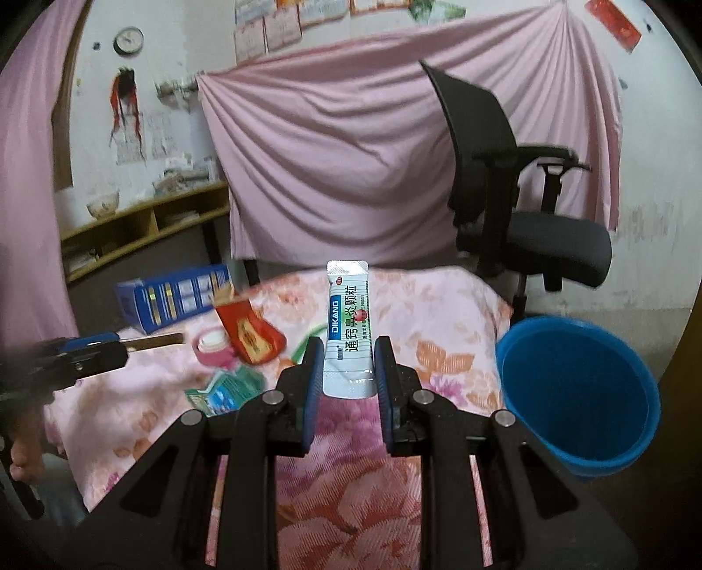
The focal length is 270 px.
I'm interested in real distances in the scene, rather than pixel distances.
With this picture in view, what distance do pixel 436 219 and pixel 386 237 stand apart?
0.722ft

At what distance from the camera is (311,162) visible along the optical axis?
1.052 m

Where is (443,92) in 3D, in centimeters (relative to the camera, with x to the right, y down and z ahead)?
(24.6, -47.2, 53.0)

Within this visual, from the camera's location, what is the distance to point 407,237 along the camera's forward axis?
1.070 meters

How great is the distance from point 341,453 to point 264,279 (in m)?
1.419

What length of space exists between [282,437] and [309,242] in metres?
1.158

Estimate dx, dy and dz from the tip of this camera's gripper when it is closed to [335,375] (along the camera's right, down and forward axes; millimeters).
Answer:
(-6, 7, -13)

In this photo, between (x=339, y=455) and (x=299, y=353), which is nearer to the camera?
(x=339, y=455)

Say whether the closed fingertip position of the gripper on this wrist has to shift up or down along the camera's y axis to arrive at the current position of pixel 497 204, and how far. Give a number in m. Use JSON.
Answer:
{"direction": "up", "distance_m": 0.188}

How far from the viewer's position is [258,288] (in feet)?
1.423

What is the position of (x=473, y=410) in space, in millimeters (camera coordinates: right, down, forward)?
(93, 96, 165)

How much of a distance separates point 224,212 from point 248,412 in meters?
1.351

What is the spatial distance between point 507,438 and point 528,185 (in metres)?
1.096

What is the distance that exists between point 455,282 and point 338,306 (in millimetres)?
239

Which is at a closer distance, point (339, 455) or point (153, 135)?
point (339, 455)

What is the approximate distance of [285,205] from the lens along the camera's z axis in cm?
115.8

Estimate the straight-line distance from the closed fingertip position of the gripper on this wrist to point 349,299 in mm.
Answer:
28

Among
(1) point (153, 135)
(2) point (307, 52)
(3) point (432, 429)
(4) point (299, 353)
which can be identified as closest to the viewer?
(3) point (432, 429)

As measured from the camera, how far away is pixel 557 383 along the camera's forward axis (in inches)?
12.70

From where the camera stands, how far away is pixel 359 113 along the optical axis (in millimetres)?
924

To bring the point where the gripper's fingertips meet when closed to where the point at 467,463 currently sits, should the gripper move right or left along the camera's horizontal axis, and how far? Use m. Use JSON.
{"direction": "right", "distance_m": 0.028}

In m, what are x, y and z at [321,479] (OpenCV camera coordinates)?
(-0.016, 0.126, 0.135)

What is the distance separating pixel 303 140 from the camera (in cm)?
102.9

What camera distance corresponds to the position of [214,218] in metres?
1.186

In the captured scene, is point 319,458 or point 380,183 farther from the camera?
point 380,183

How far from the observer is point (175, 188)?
1006mm

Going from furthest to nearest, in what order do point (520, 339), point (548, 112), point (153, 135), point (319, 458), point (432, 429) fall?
point (153, 135) → point (548, 112) → point (520, 339) → point (319, 458) → point (432, 429)
